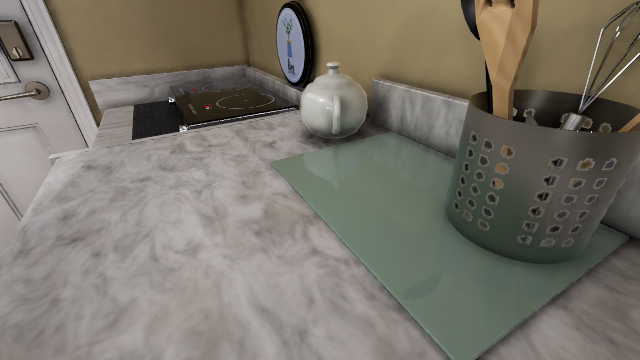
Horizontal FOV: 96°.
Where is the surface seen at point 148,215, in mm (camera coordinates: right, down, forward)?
(-222, 46, 372)

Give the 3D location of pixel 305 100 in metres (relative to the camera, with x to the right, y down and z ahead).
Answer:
(-0.028, -0.152, 0.549)

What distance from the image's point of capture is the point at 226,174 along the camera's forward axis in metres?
0.464

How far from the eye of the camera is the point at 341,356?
0.213 meters

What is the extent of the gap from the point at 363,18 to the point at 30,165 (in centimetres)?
144.7

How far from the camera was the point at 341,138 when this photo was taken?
585mm

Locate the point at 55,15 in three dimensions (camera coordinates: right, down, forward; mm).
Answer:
(-960, -597, 1043)

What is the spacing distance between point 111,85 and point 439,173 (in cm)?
134.3

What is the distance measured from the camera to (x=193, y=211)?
0.377m

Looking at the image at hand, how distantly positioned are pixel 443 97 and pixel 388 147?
0.122 m

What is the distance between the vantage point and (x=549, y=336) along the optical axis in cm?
22.2

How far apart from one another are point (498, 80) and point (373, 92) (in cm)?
41.2

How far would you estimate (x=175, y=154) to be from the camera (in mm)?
536

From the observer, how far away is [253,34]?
127.9cm

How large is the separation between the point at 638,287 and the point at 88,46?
5.232 feet

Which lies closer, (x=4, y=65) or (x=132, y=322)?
(x=132, y=322)

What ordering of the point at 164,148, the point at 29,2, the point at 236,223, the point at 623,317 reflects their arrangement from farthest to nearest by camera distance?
1. the point at 29,2
2. the point at 164,148
3. the point at 236,223
4. the point at 623,317

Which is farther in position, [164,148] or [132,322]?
[164,148]

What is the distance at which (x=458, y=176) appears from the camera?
0.309 meters

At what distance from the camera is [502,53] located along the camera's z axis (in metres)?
0.216

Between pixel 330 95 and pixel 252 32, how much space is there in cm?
96.5

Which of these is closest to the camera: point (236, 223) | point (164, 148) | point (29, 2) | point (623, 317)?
point (623, 317)
